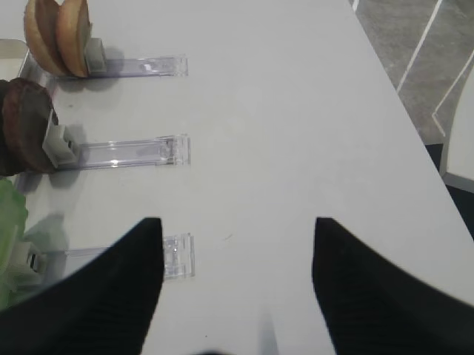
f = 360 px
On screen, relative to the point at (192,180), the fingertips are lower.
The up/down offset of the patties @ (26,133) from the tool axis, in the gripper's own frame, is 2.5 cm down.
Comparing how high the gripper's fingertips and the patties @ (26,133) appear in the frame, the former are lower.
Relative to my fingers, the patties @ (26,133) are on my left.
